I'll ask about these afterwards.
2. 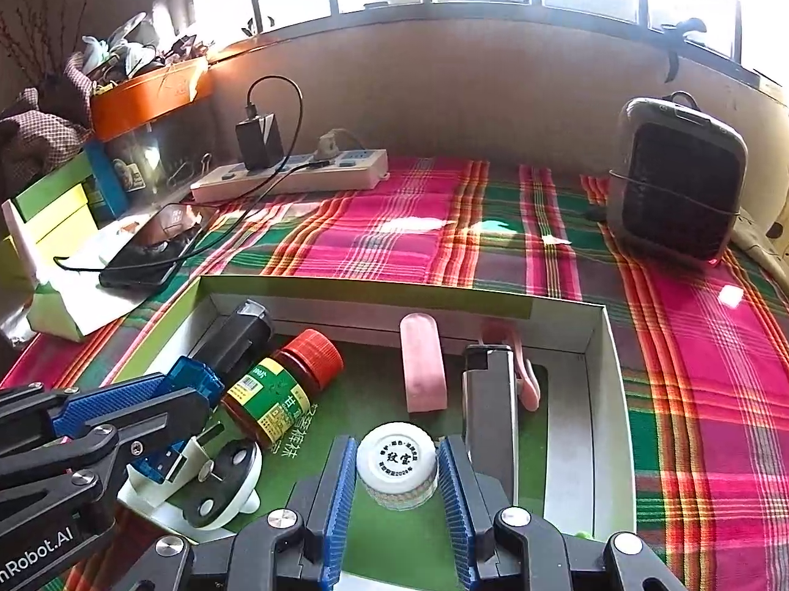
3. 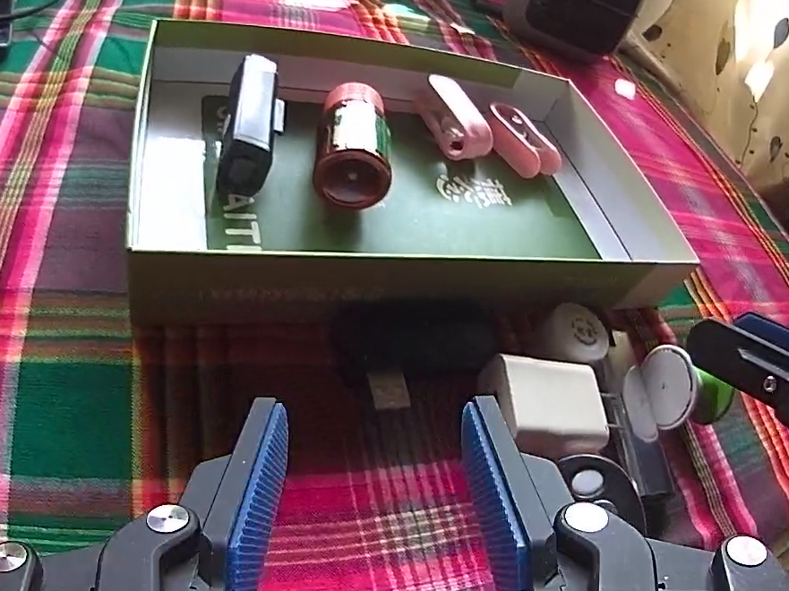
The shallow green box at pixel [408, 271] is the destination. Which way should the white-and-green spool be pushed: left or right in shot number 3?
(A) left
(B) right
A
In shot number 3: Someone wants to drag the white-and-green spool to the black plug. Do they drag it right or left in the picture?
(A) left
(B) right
A
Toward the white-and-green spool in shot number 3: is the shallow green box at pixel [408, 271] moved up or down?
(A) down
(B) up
A
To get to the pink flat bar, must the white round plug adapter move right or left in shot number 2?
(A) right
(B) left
A
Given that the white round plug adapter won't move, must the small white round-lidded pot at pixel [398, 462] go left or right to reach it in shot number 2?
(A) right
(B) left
B
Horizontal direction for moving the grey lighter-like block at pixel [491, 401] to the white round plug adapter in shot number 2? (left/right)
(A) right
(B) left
B
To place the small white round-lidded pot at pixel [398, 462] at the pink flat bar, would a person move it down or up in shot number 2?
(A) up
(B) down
A
